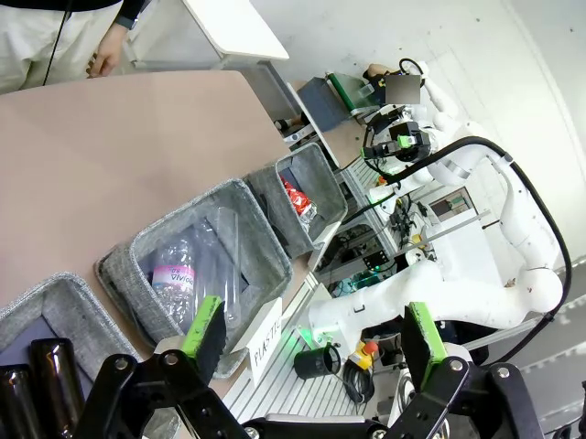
Q1. Pixel [258, 345]: less than 20 centimeters from camera? Yes or no?
A1. No

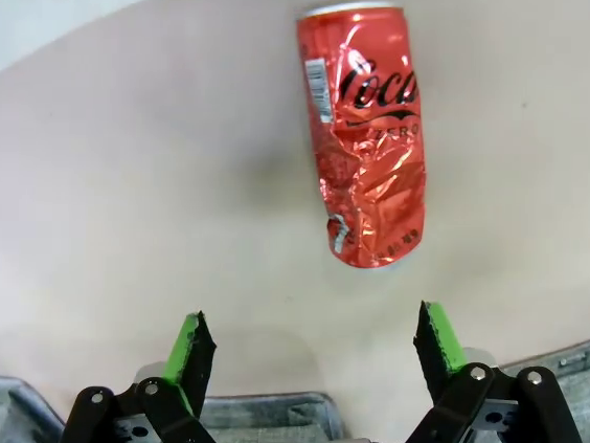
Q2. Pixel [426, 337]: less than 10 centimeters from camera? Yes or no?
A2. No

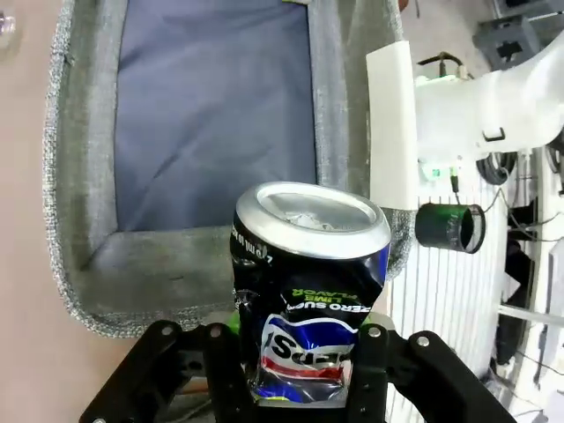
Q3. Pixel [145, 231]: less than 50 centimeters from camera? Yes or no?
A3. Yes

